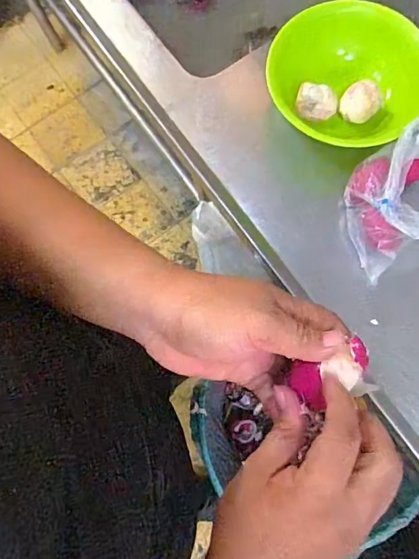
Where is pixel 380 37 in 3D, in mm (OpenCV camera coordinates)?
(199, -282, 511)

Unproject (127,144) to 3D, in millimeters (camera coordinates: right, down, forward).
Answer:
(-282, -468, 1581)

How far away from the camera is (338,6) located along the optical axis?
51.5cm

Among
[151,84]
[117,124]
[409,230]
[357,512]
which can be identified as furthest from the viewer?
[117,124]

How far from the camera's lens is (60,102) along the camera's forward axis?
1651 millimetres

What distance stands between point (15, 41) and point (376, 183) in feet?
5.634

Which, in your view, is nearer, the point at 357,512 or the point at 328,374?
the point at 357,512

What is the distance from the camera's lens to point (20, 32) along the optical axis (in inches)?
67.35

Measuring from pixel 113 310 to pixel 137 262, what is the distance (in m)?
0.037

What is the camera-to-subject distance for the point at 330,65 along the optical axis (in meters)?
0.546

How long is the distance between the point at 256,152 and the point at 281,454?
39.4cm

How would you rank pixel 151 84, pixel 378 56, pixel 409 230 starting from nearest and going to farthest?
pixel 409 230 < pixel 378 56 < pixel 151 84

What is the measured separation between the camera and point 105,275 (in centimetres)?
29.0

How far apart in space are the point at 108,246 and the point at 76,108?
152.1 centimetres

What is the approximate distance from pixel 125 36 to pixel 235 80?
0.170 metres

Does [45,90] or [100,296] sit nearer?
[100,296]

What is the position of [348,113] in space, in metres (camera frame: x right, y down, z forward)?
(0.166, -0.198, 0.525)

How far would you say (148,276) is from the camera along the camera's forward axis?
0.948ft

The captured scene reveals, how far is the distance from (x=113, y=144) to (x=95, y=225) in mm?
1343

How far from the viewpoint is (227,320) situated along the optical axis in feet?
0.909

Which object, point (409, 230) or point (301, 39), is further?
point (301, 39)

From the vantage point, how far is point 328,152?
21.66 inches

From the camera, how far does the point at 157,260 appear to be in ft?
0.969
